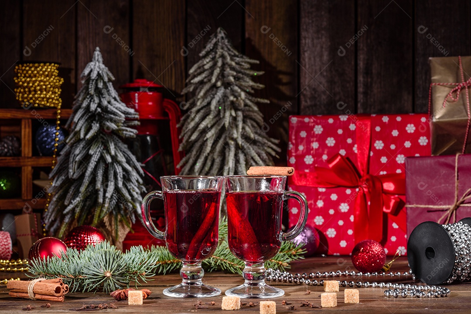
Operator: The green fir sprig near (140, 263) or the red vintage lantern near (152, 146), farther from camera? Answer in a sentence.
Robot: In terms of distance to the camera, between the green fir sprig near (140, 263) and the red vintage lantern near (152, 146) the larger belongs to the red vintage lantern.
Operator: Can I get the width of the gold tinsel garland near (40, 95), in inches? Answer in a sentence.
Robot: To grasp the gold tinsel garland near (40, 95), the gripper must open about 2.6 inches.
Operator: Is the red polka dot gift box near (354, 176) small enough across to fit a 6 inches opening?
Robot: no
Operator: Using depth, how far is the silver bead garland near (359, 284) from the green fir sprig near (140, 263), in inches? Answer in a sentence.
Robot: The 3D distance between the silver bead garland near (359, 284) and the green fir sprig near (140, 263) comes to 10.9 inches.
